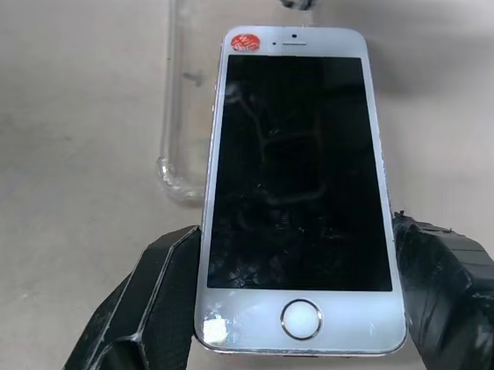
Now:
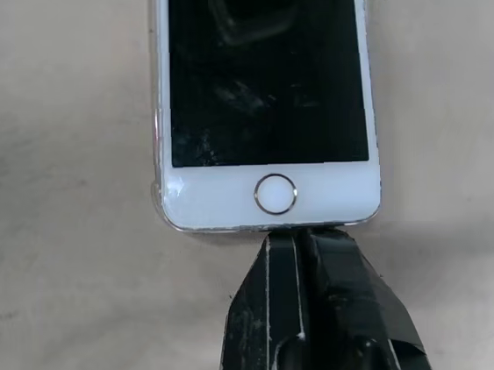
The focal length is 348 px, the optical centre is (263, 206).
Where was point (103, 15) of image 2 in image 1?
[109, 21]
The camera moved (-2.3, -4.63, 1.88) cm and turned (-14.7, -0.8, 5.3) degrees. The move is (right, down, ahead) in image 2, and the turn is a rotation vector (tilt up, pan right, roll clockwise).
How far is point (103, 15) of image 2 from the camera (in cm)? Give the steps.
Same point in image 1: (109, 21)
Lens distortion: small
With the camera's turn undone = (109, 21) rotated by (14.7, 0.8, -5.3) degrees = (62, -93)
Parallax in y = -93 - 15 = -108 px
Pixels from centre = -93 - 206 = -299 px
Depth = (focal length × move down - pixels from centre × move ahead) / parallax = (348 × (-4.63) - (-299) × 1.88) / (-108) = (-1611.24 - (-562.12)) / (-108) = -1049.12 / (-108) = 9.7 cm
